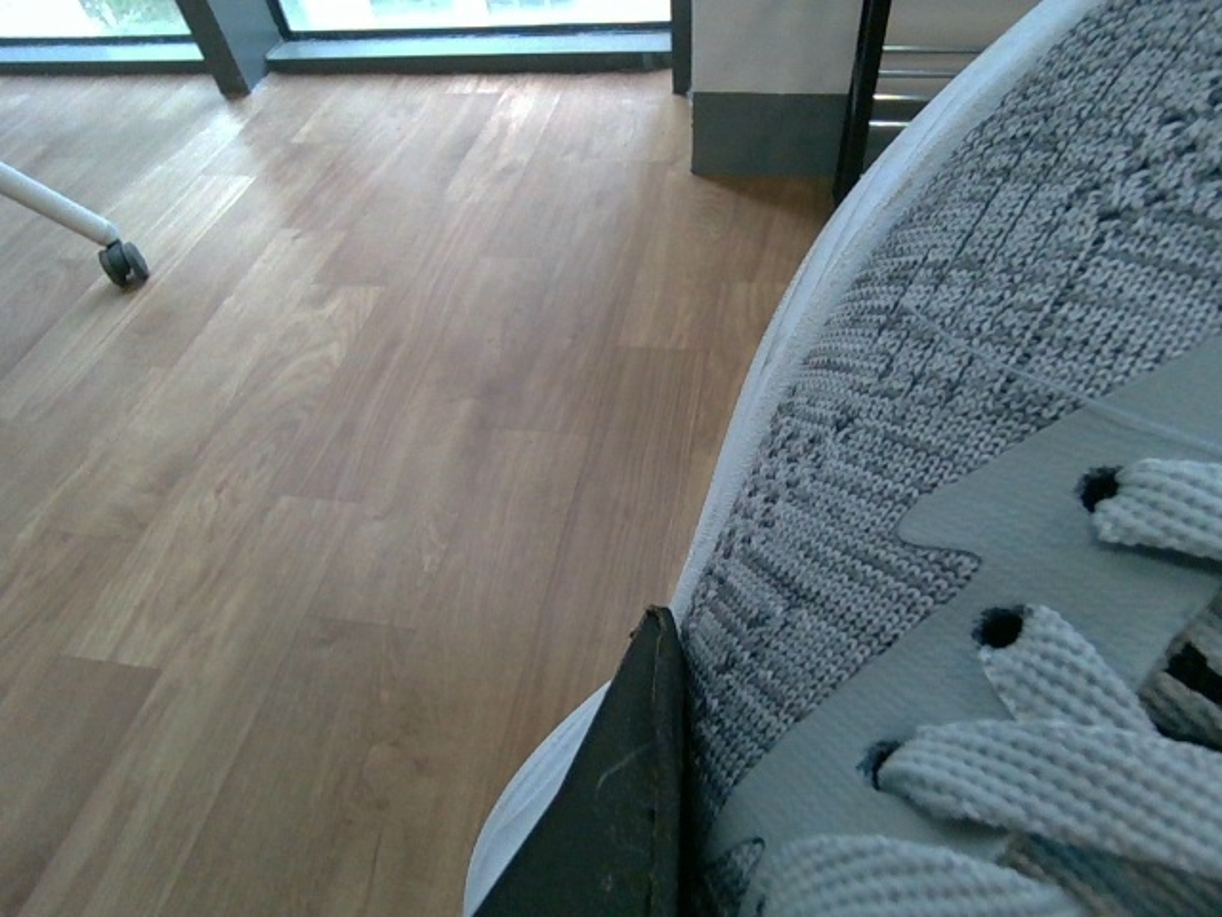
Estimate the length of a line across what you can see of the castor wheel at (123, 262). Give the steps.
True size ≈ 5.5 cm
Edges: (113, 242), (133, 283)
Size in pixels = √((133 − 113)² + (283 − 242)²) = 46 px
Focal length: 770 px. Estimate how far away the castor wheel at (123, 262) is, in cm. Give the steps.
Depth = focal length × true size ÷ size in pixels = 770 × 5.5 ÷ 46 = 92.1 cm
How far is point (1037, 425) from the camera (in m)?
0.068
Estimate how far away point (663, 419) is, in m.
0.712
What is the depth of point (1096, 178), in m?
0.077
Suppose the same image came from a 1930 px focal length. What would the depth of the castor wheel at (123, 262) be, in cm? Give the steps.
Depth = focal length × true size ÷ size in pixels = 1930 × 5.5 ÷ 46 = 230.8 cm
